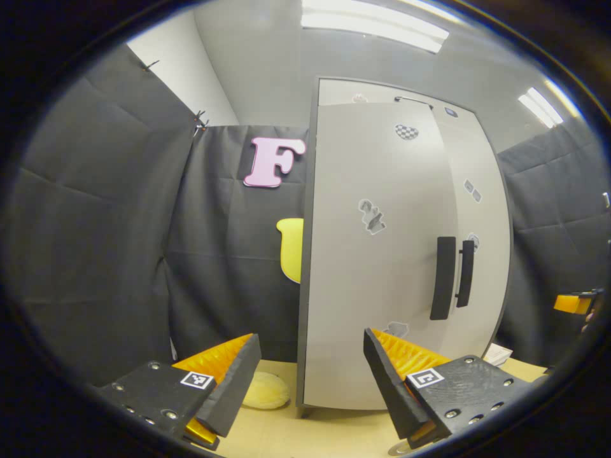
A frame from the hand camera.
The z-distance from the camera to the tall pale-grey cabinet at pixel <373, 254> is 319 millimeters.
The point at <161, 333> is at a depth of 605 millimeters.
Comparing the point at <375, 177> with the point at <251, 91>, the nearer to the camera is the point at <375, 177>.
